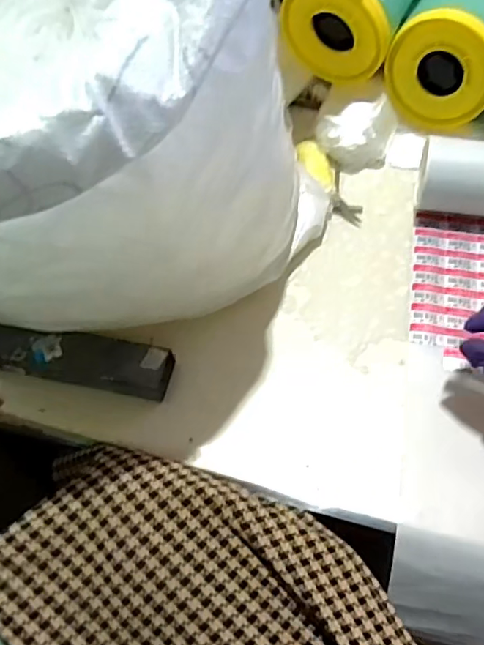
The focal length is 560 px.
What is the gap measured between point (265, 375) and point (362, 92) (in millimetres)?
388

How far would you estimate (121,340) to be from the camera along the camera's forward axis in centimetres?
55.9

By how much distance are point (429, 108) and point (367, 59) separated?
96 mm

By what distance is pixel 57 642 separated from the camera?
0.421 metres

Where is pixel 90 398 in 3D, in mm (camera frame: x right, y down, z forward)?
(-146, 75, 546)

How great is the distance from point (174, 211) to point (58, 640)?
33.7 cm

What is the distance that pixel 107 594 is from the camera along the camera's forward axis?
430mm

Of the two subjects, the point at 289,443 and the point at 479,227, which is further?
the point at 479,227

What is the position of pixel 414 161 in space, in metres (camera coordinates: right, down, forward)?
(0.215, -0.198, 0.693)

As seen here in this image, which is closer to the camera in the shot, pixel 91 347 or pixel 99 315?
pixel 99 315

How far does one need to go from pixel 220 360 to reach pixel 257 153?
0.705 feet

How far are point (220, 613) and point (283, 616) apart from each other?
50 mm

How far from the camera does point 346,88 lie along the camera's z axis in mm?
710

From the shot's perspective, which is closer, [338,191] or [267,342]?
[267,342]

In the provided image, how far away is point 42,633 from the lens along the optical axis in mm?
422

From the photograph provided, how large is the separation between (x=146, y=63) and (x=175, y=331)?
1.039 feet

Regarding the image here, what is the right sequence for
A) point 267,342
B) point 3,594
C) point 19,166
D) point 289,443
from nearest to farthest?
point 19,166 < point 3,594 < point 289,443 < point 267,342

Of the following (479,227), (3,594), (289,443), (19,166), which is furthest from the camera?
(479,227)

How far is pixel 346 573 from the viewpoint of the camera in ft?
1.416

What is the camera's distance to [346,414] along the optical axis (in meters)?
0.528

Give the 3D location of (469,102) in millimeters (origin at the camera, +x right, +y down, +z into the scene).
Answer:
(269, -258, 660)

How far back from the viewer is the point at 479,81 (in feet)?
2.093

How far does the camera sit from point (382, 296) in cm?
59.5
